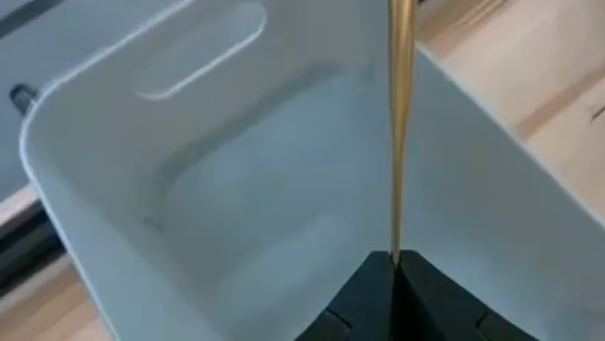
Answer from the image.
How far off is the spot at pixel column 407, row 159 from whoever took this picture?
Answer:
0.203 m
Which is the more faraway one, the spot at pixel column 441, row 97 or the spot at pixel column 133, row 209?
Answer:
the spot at pixel column 133, row 209
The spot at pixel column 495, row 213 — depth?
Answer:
0.183 m
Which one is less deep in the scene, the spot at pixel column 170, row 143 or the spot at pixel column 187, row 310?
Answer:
the spot at pixel column 187, row 310
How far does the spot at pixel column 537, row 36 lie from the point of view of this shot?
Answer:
0.222 m
